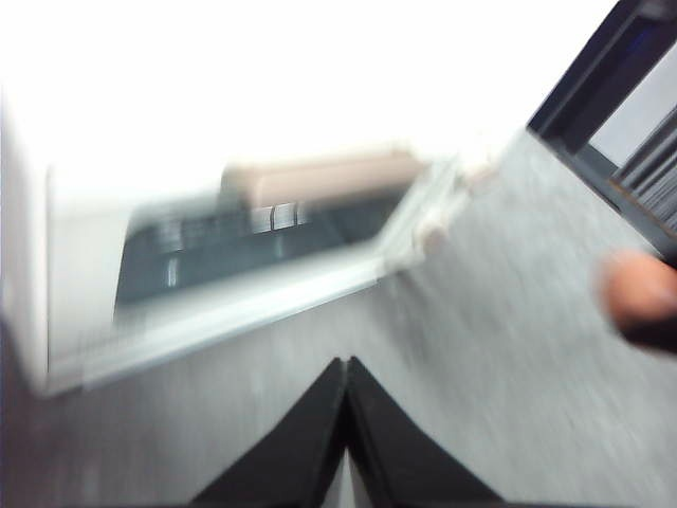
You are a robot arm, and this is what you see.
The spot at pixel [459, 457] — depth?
About 407 millimetres from the camera.
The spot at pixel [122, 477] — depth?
About 298 millimetres from the camera.
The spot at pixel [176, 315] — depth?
About 322 millimetres from the camera.
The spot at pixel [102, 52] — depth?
About 167 millimetres from the camera.
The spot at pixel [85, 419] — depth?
About 311 millimetres from the camera.
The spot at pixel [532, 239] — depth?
About 707 millimetres from the camera.
